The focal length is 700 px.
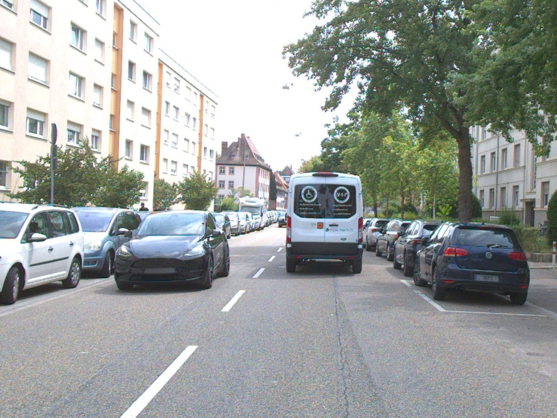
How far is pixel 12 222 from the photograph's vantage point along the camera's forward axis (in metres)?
14.9

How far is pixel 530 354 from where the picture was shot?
318 inches

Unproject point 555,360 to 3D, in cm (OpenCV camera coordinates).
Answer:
(318, 166, 784)

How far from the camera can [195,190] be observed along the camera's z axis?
72320mm

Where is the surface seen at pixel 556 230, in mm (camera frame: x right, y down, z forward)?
(11065, 836, 27141)

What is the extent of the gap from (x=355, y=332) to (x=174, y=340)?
91.3 inches

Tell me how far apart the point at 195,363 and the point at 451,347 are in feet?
10.1

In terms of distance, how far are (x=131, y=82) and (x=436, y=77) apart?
89.9 feet

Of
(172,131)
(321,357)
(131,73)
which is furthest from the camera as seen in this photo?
(172,131)

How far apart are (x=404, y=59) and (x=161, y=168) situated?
41707 millimetres

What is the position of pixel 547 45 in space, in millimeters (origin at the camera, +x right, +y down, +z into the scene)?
(6324, -3672, 16093)

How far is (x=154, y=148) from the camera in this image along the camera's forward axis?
193ft

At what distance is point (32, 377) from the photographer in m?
6.90

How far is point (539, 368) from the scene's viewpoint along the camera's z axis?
728cm

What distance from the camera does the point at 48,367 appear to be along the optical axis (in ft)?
23.8

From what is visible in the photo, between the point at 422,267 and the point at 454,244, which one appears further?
the point at 422,267

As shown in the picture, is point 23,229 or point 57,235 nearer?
point 23,229

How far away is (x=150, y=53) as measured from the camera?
189 feet

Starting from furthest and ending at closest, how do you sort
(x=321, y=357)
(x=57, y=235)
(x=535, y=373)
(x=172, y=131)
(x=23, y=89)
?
(x=172, y=131) > (x=23, y=89) > (x=57, y=235) > (x=321, y=357) > (x=535, y=373)

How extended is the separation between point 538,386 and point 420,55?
24.2m

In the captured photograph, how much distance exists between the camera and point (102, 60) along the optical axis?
47155mm

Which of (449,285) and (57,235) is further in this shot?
(57,235)

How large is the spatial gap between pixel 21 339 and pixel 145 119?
48961mm
